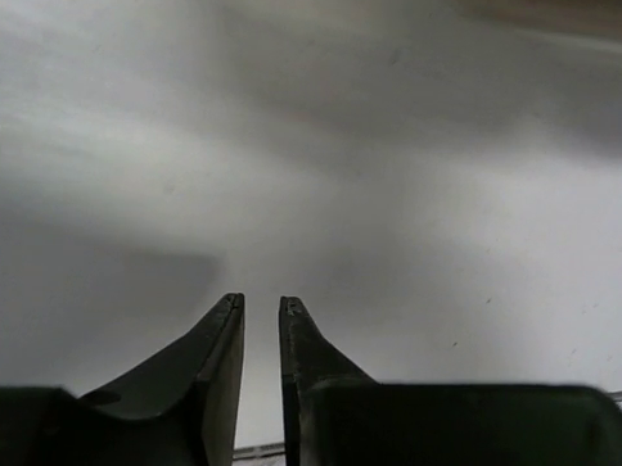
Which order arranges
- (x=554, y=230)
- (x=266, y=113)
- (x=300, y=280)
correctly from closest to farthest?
(x=266, y=113)
(x=300, y=280)
(x=554, y=230)

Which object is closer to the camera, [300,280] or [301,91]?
[301,91]

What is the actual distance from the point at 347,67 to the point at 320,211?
58 millimetres

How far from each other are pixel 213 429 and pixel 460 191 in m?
0.203

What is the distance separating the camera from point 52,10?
12.9cm

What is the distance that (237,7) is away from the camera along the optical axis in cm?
15.6

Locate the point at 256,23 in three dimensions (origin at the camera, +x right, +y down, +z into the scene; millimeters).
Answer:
(-18, -67, 161)

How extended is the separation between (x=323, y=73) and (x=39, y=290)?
0.404ft

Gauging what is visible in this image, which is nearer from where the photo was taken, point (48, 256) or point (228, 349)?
point (228, 349)

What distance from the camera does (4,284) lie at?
6.05 inches

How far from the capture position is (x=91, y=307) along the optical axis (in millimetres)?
175

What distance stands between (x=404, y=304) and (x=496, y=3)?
0.150m

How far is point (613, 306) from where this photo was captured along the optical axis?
446mm

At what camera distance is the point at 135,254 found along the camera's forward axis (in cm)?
17.5

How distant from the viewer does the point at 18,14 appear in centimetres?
12.6

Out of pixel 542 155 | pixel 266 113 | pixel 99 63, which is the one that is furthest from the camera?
pixel 542 155

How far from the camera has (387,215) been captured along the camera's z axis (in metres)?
0.236

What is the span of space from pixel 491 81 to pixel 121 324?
0.189 m

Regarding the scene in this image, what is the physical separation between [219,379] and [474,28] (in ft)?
0.604

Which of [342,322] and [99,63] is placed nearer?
[99,63]

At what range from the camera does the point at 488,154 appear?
25.5 cm

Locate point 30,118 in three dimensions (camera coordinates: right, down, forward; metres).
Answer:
(-0.079, -0.032, 0.138)

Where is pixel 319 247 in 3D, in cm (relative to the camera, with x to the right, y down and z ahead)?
(0.3, 0.6, 22.2)
